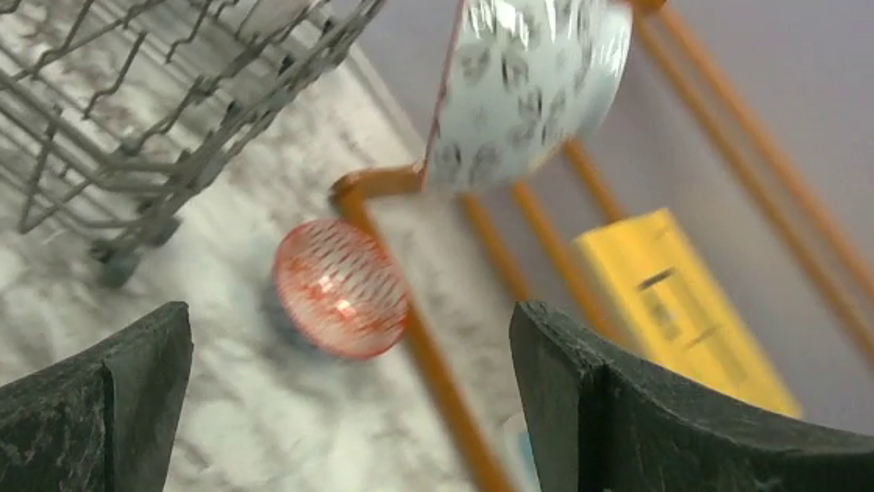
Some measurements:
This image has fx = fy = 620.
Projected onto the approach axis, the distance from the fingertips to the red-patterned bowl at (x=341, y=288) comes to 22.0 centimetres.
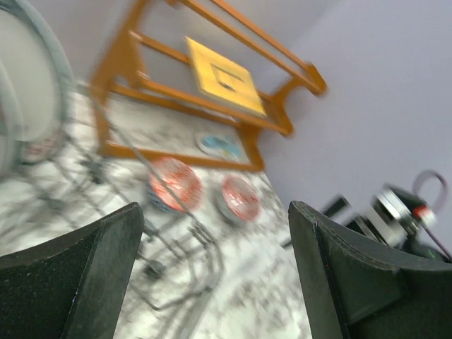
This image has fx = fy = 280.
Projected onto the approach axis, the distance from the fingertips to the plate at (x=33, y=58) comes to 20.3 centimetres.
